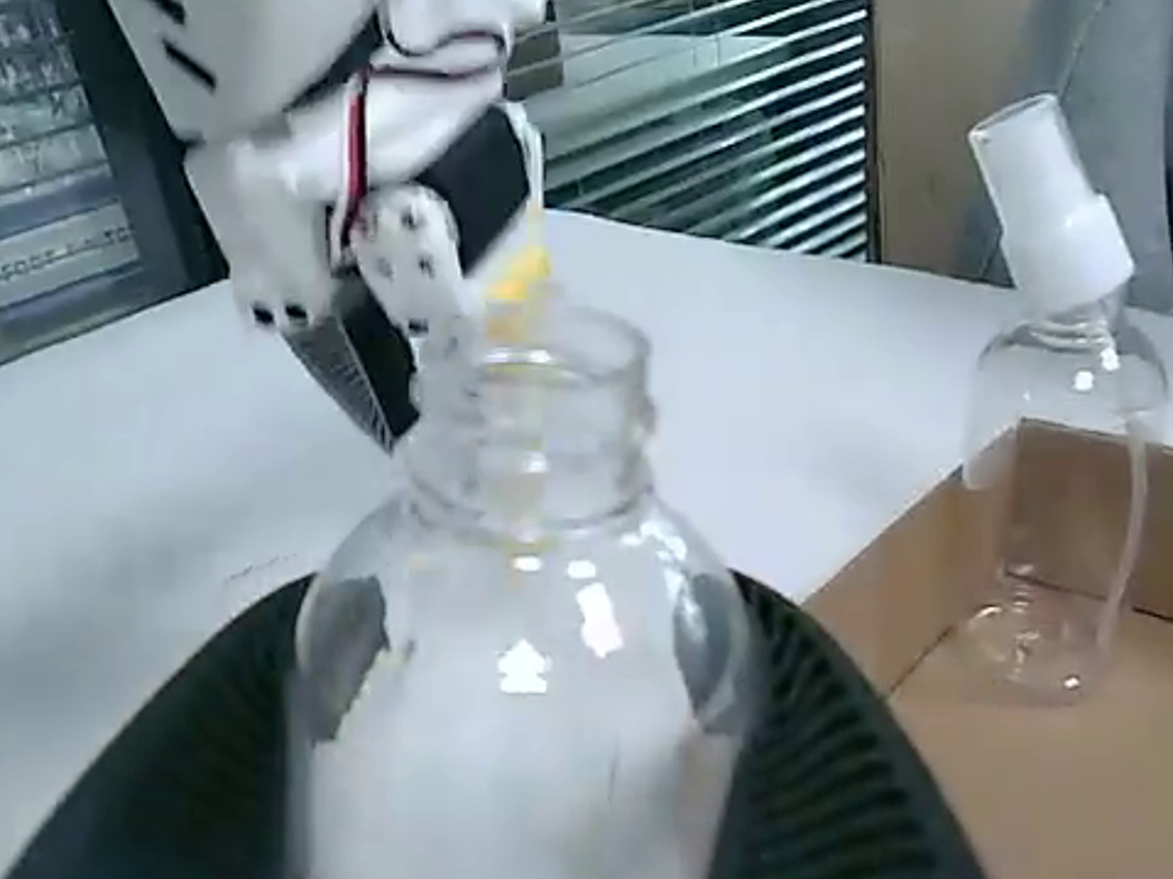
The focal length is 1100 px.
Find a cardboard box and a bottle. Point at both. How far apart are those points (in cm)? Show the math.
Cardboard box: pixel (1139, 816), depth ≈ 25.3 cm
Bottle: pixel (1068, 383), depth ≈ 24.5 cm
Gap across the image ≈ 10.0 cm
Depth gap = 25.3 − 24.5 = 0.8 cm
Total distance = √(gap across the image² + depth gap²) = √(10.0² + 0.8²) = 10.0 cm
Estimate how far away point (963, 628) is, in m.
0.31
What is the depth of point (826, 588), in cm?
25.9
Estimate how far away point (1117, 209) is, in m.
0.46
